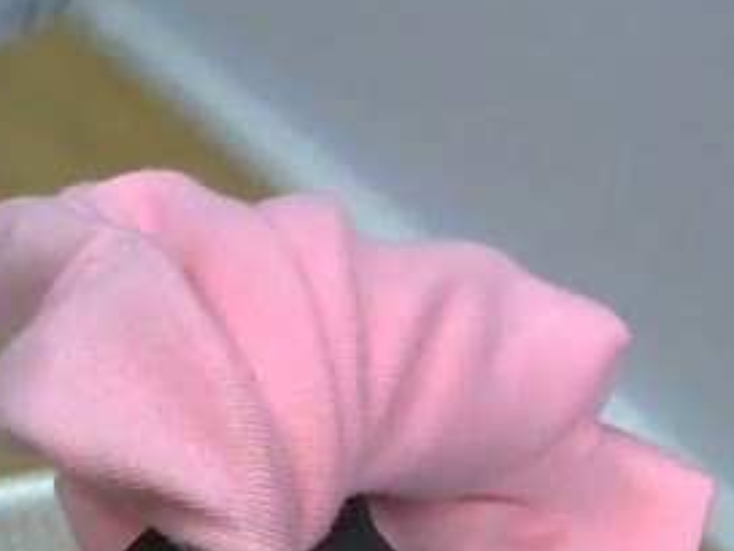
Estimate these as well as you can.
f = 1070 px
(1) Does the spot at pixel (x=144, y=341) sit beyond the 220 millimeters mark from the camera?
Solution: no
(2) What's the depth of the spot at pixel (x=179, y=503) in this frame?
Solution: 101 millimeters
(3) How much is the distance from the spot at pixel (x=144, y=341) to the spot at pixel (x=179, y=503)?
Solution: 18 millimeters
(4) Along the viewing direction, how far away is the spot at pixel (x=49, y=217)?
Solution: 131 millimeters
(5) From this vantage point, how far off is the spot at pixel (x=33, y=266)?
Solution: 129 millimeters
(6) Find the real distance, not the image one, between the spot at pixel (x=708, y=465) and the spot at pixel (x=697, y=390).
Solution: 62 millimeters
(7) Where along the depth axis is the spot at pixel (x=708, y=465), counting from the camera?
Solution: 703 millimeters
